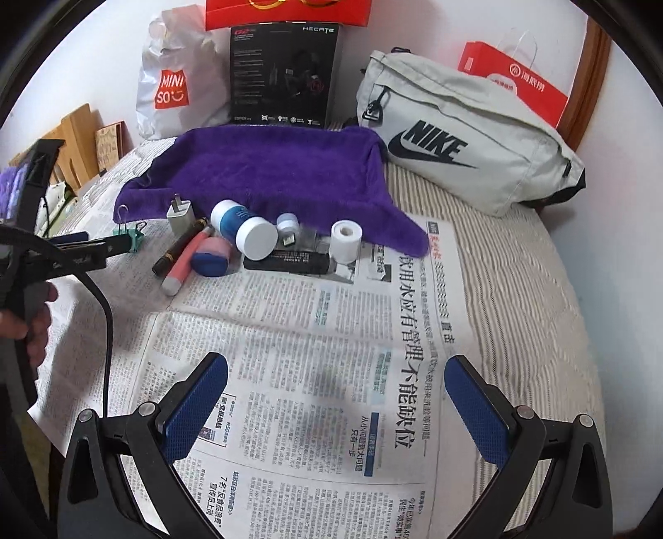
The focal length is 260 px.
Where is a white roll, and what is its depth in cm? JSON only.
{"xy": [346, 240], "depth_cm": 22.7}
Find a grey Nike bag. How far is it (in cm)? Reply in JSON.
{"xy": [463, 144], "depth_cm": 29.6}
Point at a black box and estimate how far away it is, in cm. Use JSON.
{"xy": [286, 74], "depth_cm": 35.7}
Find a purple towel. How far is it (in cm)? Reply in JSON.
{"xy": [269, 174], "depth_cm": 32.2}
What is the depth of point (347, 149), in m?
0.371
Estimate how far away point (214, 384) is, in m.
0.091
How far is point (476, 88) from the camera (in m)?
0.269
